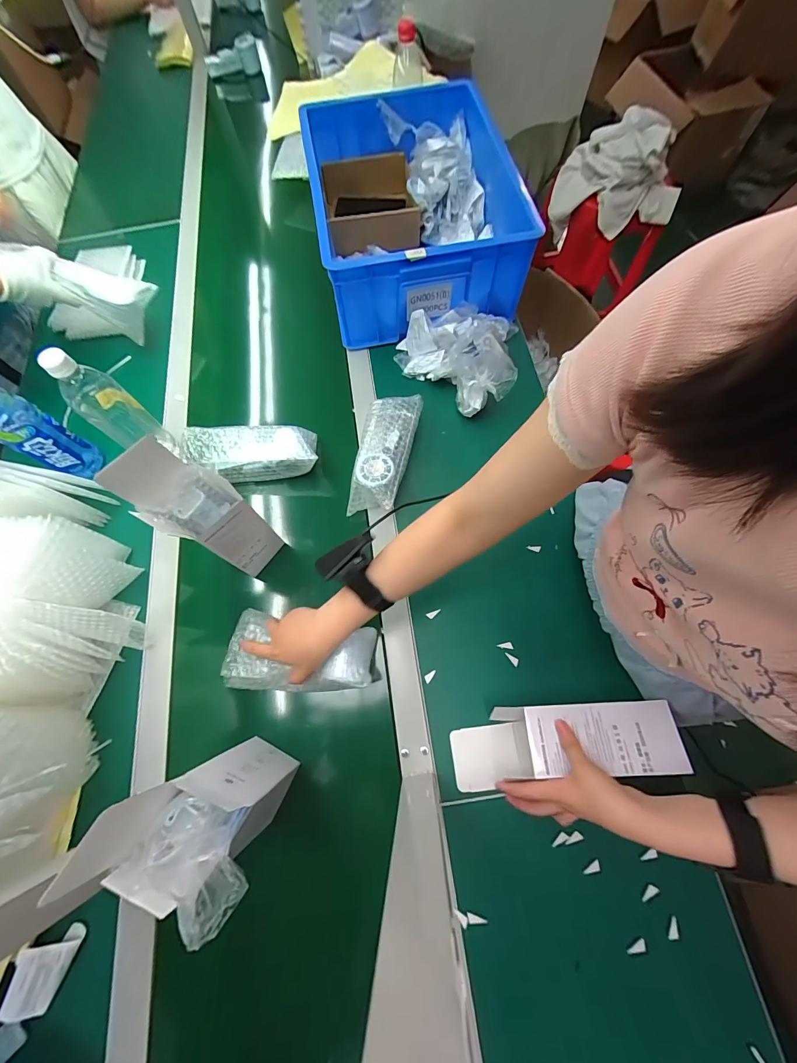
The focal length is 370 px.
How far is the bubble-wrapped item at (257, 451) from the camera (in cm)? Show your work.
Edges: (184, 451), (317, 448)
Actual span ≈ 21.8 cm
Span in pixels = sqrt((317 - 184)^2 + (451 - 448)^2) = 133 px
Distance = focal length * actual span / span in pixels = 370 * 21.8 / 133 = 60.6 cm
